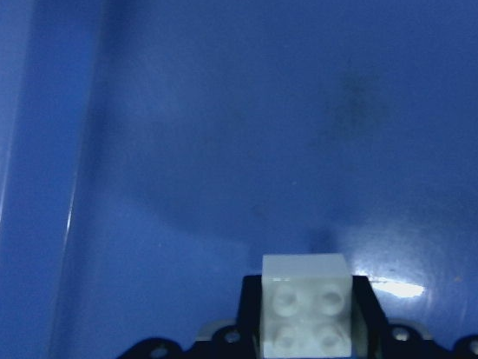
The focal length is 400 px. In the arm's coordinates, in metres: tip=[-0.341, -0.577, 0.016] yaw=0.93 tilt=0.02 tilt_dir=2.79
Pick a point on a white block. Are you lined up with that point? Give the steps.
White block: pixel (305, 322)
Spot straight below the gripper: (309, 296)
Gap right in the image ≈ -0.003 m
Gap up in the image ≈ 0.000 m
Image right, in the arm's axes = (cos(yaw), sin(yaw)) = (cos(0.93), sin(0.93)) = (0.598, 0.802)
Image up, in the arm's axes = (-sin(yaw), cos(yaw)) = (-0.802, 0.598)
Move = gap right × image right + gap up × image up = -0.003 × (0.598, 0.802) + 0.000 × (-0.802, 0.598) = (-0.002, -0.002) m
Target = tip + move = (-0.341, -0.577) + (-0.002, -0.002) = (-0.343, -0.579) m
Distance to move = √((-0.002)² + (-0.002)²) = 0.003 m
Lined up (within 0.02 m)? 0.003 < 0.02, so yes
